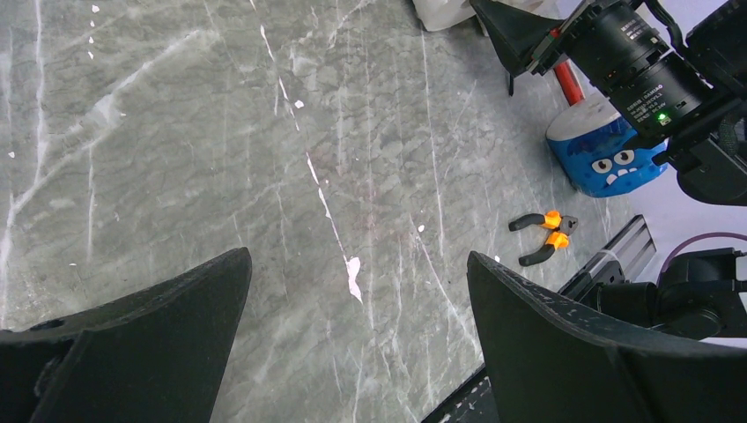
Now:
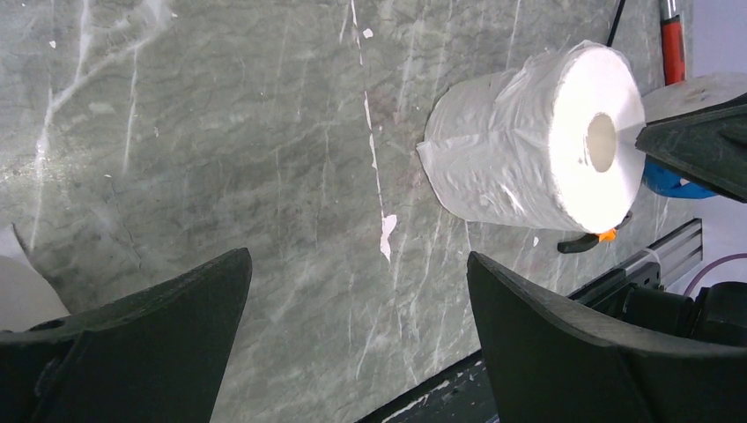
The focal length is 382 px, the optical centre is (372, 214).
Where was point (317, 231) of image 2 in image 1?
[285, 284]
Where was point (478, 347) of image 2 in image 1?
[471, 371]
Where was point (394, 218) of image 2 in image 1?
[357, 260]
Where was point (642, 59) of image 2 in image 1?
[544, 90]
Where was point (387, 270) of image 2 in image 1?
[361, 312]
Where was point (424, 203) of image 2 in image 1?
[382, 241]
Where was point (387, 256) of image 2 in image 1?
[358, 297]
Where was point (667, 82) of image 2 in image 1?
[570, 103]
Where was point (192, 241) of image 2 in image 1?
hidden
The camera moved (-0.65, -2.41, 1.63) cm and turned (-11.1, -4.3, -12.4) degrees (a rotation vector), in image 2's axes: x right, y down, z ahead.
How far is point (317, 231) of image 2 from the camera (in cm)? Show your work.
In image 1: (285, 284)
Lens distortion: small
With the camera's turn undone = (285, 284) rotated by (11.1, 4.3, 12.4) degrees = (311, 193)
Shift in y = 193 - 231 = -38 px
Pixels from centre = 193 - 214 = -21 px
Depth = (focal length * move down - pixels from centre * move ahead) / shift = (382 * (-2.41) - (-21) * 1.63) / (-38) = (-920.62 - (-34.23)) / (-38) = -886.39 / (-38) = 23.3 cm
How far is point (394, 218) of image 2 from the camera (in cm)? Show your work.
In image 1: (357, 260)
Lens distortion: small
With the camera's turn undone = (357, 260) rotated by (11.1, 4.3, 12.4) degrees = (384, 185)
Shift in y = 185 - 218 = -33 px
Pixels from centre = 185 - 214 = -29 px
Depth = (focal length * move down - pixels from centre * move ahead) / shift = (382 * (-2.41) - (-29) * 1.63) / (-33) = (-920.62 - (-47.27)) / (-33) = -873.35 / (-33) = 26.5 cm
